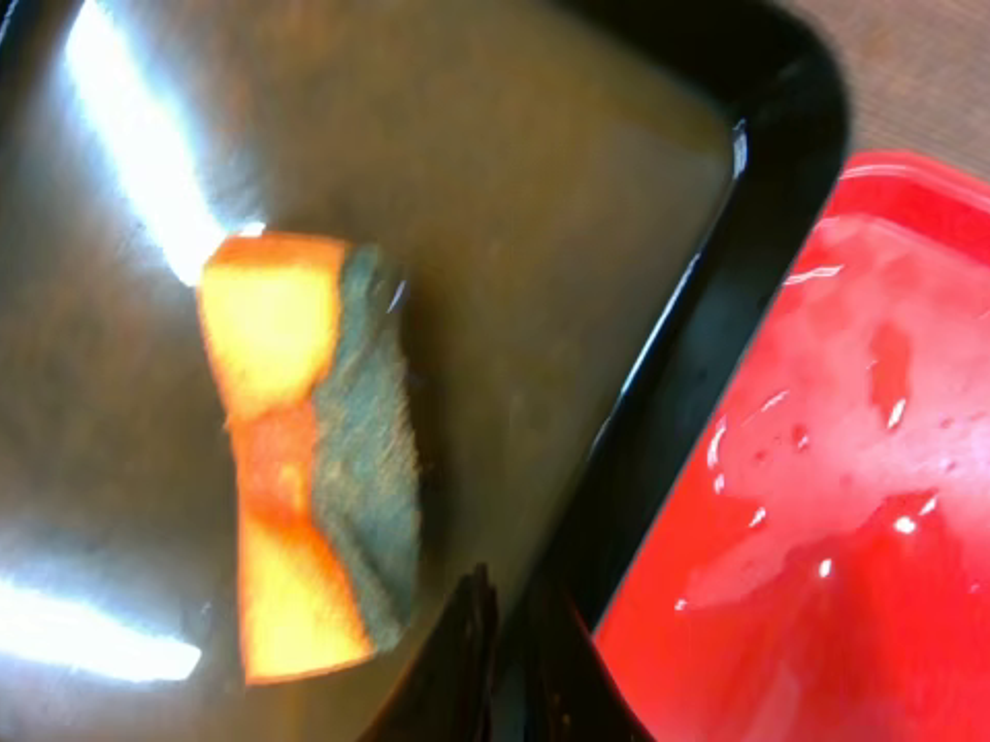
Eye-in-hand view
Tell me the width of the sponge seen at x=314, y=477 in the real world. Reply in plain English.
Probably around 0.036 m.
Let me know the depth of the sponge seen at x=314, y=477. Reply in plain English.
Somewhere near 0.133 m.
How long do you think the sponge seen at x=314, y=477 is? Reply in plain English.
Estimated 0.083 m.
